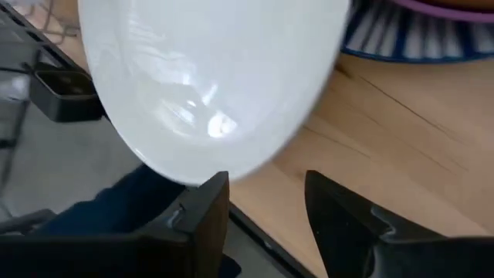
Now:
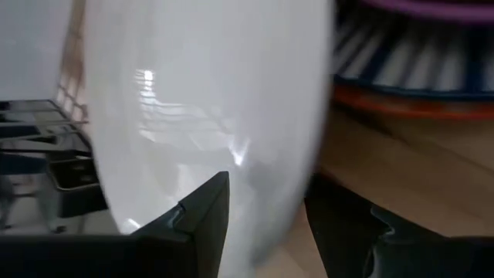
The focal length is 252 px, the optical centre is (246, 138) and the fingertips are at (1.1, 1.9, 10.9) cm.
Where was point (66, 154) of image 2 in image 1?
[49, 65]
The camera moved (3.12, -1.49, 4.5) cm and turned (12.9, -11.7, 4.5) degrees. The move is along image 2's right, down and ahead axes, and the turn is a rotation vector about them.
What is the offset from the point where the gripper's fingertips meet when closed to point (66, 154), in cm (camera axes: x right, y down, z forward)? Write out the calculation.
Match in image 1: (49, 65)
Lens distortion: small
With the camera's turn undone = (49, 65) rotated by (-12.9, 11.7, -4.5) degrees = (123, 140)
Shift in x = 123 - 66 = 57 px
Pixels from centre = 123 - 246 = -123 px
Depth = (focal length * move right - pixels from centre * move ahead) / shift = (252 * 3.12 - (-123) * 4.5) / 57 = (786.24 - (-553.5)) / 57 = 1339.74 / 57 = 23.5 cm
Right of the camera: about -17.0 cm
Down from the camera: about 1.6 cm
From the fingertips = (right, down, depth) - fingertips = (-17.0, 1.6, 23.5) - (1.1, 1.9, 10.9) = (-18.1, -0.3, 12.6) cm
If I closed now, would that point be between the fingertips? no
